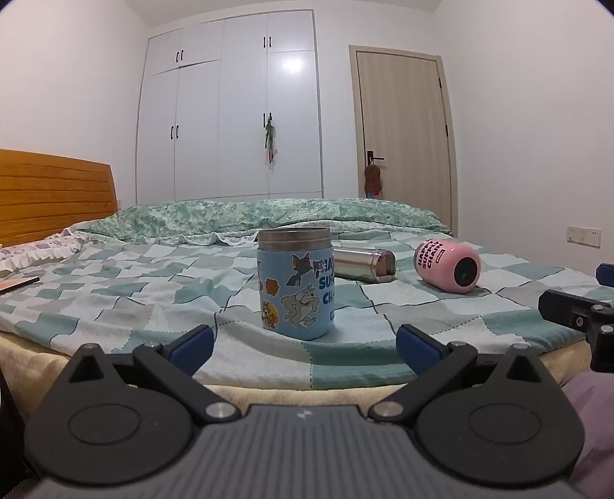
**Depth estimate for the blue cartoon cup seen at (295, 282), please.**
27.5 cm.

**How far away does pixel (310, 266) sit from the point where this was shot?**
27.5 cm.

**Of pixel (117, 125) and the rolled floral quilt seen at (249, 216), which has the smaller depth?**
The rolled floral quilt seen at (249, 216).

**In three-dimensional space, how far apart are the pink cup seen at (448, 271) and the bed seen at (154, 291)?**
48.2 cm.

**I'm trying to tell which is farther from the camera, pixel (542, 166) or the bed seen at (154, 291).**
Pixel (542, 166).

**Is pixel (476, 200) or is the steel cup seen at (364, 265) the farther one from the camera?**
Pixel (476, 200).

